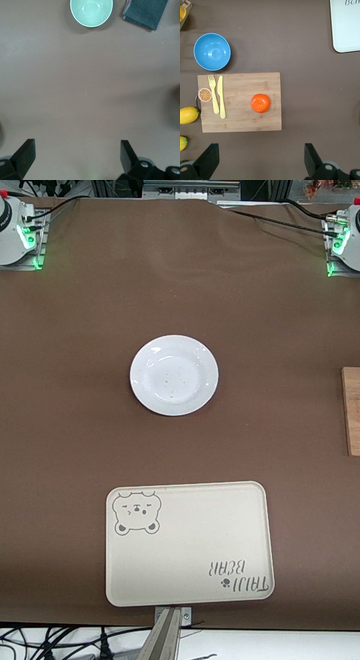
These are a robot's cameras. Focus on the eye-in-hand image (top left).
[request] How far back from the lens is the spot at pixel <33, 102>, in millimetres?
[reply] 535 millimetres
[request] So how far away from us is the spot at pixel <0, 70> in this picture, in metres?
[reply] 0.505 metres
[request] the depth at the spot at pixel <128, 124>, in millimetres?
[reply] 560 millimetres
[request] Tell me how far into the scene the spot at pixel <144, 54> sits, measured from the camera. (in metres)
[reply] 0.495 metres
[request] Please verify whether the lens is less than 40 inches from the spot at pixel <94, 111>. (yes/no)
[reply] yes
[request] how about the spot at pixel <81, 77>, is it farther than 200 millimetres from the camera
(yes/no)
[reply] yes
